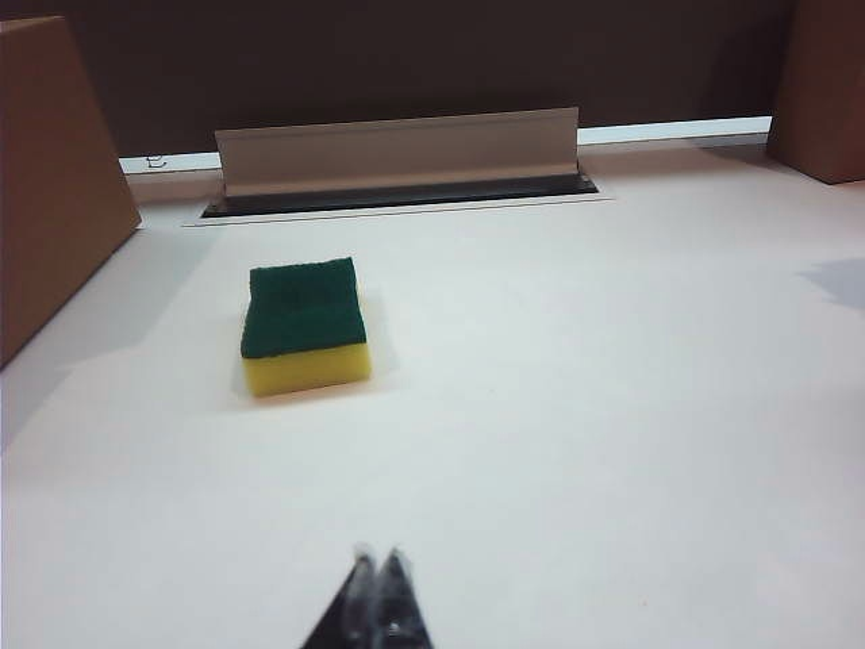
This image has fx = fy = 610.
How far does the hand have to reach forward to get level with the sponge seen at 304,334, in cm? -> Approx. 23.2cm
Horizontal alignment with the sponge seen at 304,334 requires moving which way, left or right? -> Left
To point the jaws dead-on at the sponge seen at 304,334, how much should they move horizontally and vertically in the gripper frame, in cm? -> 7.4cm to the left; 10.8cm down
